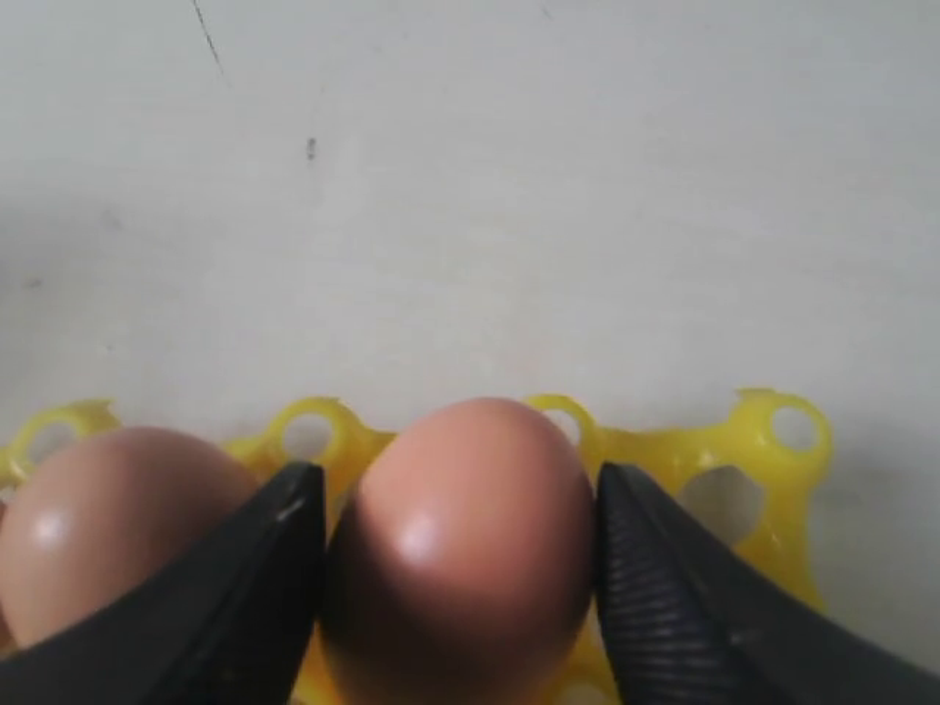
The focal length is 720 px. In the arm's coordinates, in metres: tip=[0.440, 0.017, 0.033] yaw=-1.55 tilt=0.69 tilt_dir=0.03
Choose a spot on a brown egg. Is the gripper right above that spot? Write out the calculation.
Brown egg: at (463, 545)
Spot straight below the gripper: (464, 513)
Error right in the picture ≈ -0.001 m
Error up in the picture ≈ -0.006 m
Picture right, in the arm's axes = (cos(yaw), sin(yaw)) = (cos(-1.55), sin(-1.55)) = (0.021, -1.000)
Picture up, in the arm's axes = (-sin(yaw), cos(yaw)) = (1.000, 0.021)
Move = error right × picture right + error up × picture up = -0.001 × (0.021, -1.000) + (-0.006) × (1.000, 0.021) = (-0.006, 0.001) m
New position = tip + move = (0.440, 0.017) + (-0.006, 0.001) = (0.434, 0.018) m
Length of the move = √((-0.006)² + 0.001²) = 0.006 m
Lined up (within 0.02 m)? 0.006 < 0.02, so yes
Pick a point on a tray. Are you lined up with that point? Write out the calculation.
Tray: at (764, 442)
Spot straight below the gripper: (464, 513)
Error right in the picture ≈ 0.068 m
Error up in the picture ≈ 0.020 m
Picture right, in the arm's axes = (cos(yaw), sin(yaw)) = (cos(-1.55), sin(-1.55)) = (0.021, -1.000)
Picture up, in the arm's axes = (-sin(yaw), cos(yaw)) = (1.000, 0.021)
Move = error right × picture right + error up × picture up = 0.068 × (0.021, -1.000) + 0.020 × (1.000, 0.021) = (0.021, -0.068) m
New position = tip + move = (0.440, 0.017) + (0.021, -0.068) = (0.461, -0.051) m
Length of the move = √(0.021² + (-0.068)²) = 0.071 m
Lined up (within 0.02 m)? 0.071 ≥ 0.02, so no
